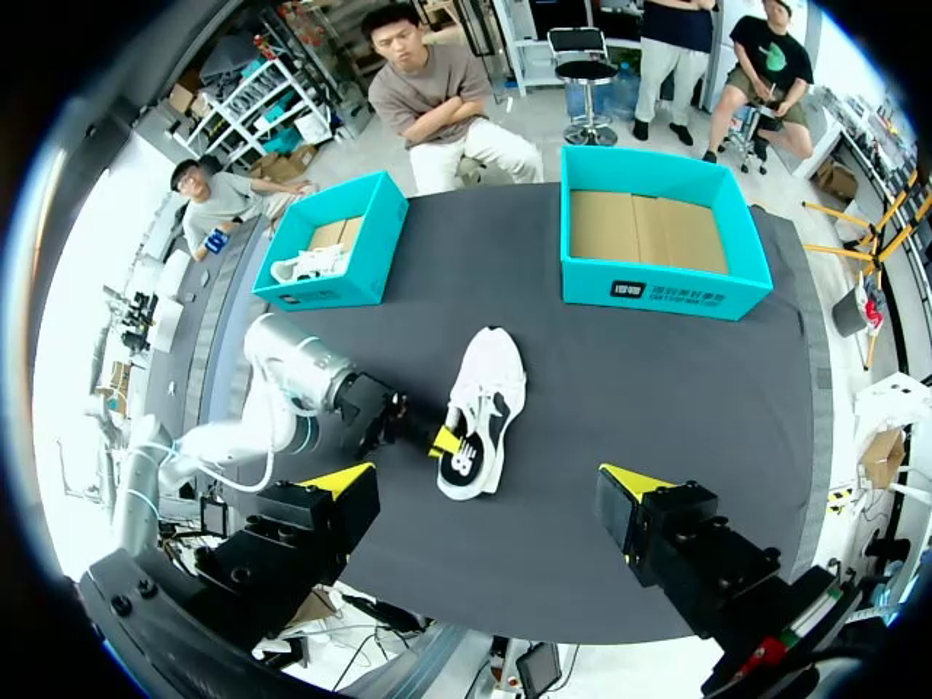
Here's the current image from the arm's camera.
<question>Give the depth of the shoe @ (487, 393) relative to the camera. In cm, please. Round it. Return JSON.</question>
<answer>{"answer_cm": 46}</answer>
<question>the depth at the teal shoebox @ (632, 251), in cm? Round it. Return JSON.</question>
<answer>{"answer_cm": 54}</answer>
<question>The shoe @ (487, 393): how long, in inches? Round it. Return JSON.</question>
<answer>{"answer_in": 11}</answer>
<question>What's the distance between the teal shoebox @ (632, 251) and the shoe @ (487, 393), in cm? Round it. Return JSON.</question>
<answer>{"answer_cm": 40}</answer>
